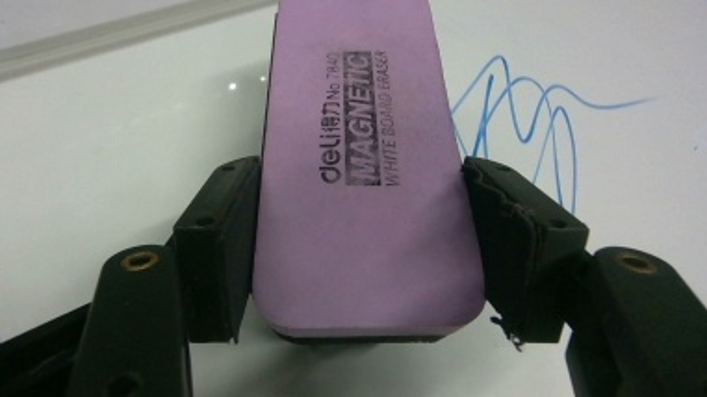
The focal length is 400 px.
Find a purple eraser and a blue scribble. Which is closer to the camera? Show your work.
Purple eraser: at (368, 258), depth ≈ 8.4 cm
Blue scribble: at (548, 112), depth ≈ 18.5 cm
Compare the depths: 8.4 < 18.5
Closer to the camera: purple eraser
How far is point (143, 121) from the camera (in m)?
0.156
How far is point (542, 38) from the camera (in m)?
0.215
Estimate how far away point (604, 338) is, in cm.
6.0
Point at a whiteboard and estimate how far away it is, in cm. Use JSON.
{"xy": [78, 151], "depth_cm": 14.6}
